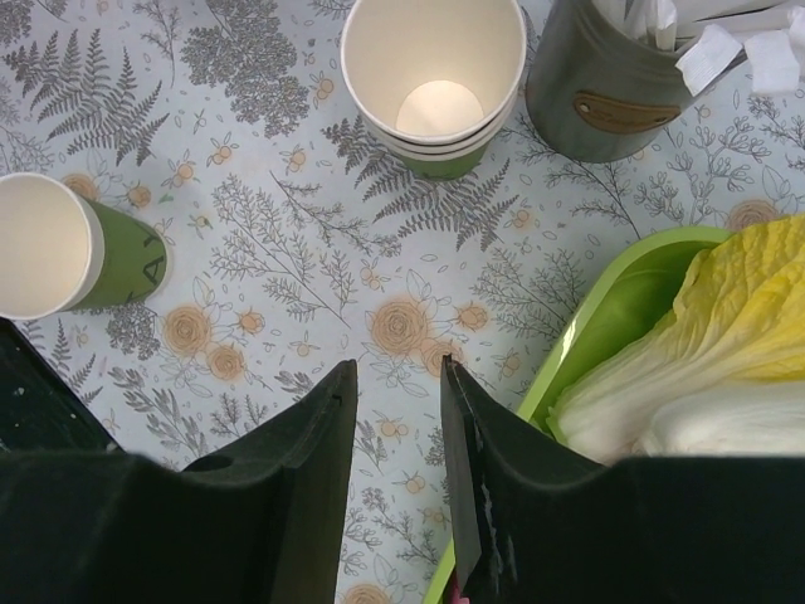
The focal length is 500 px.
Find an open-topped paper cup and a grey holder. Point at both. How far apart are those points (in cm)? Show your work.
Open-topped paper cup: at (432, 68), depth ≈ 31.1 cm
Grey holder: at (601, 91), depth ≈ 26.0 cm
Gap in the image plane ≈ 9.4 cm
Depth gap = 31.1 − 26.0 = 5.1 cm
Total distance = √(gap in the image plane² + depth gap²) = √(9.4² + 5.1²) = 10.7 cm
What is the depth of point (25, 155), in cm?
41.1
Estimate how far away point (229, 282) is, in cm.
39.2
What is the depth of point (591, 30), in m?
0.224
